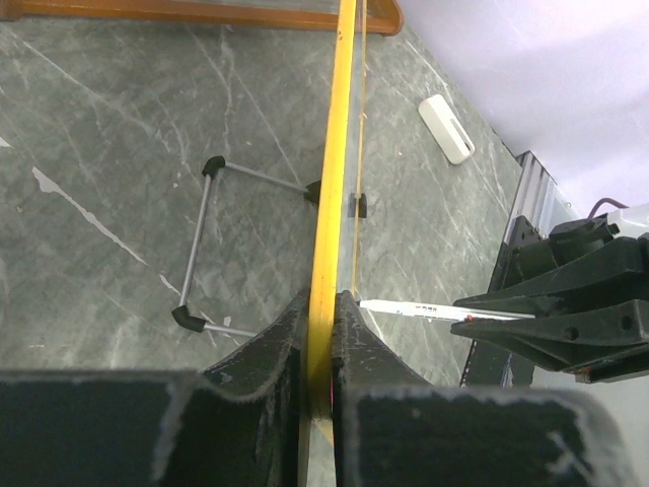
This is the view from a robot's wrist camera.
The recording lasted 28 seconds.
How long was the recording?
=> 28 seconds
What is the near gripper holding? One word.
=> Board
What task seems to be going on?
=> Bringing a marker to a yellow-edged board
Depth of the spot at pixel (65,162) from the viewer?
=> 12.7 in
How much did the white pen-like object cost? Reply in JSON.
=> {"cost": null, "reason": "can't tell from the photo"}
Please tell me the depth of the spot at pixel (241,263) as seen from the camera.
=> 14.9 in
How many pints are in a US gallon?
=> 8 pints
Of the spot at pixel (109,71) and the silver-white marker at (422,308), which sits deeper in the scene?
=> the spot at pixel (109,71)
